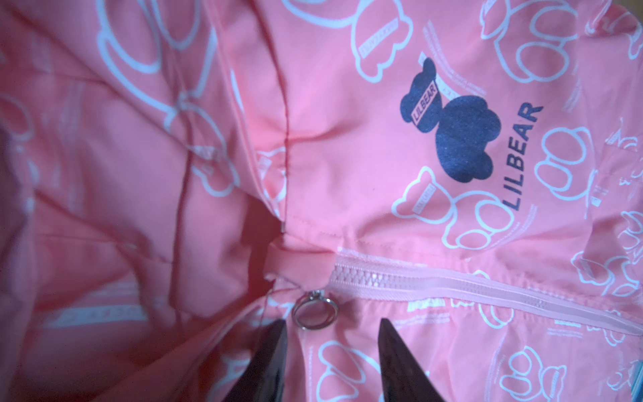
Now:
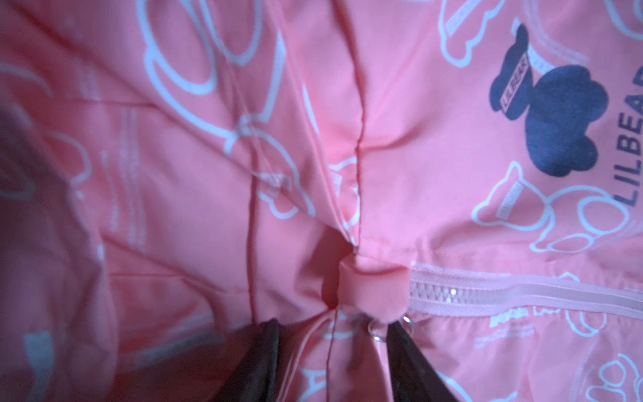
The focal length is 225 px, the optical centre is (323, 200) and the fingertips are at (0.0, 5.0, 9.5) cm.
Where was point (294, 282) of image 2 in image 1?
[218, 259]
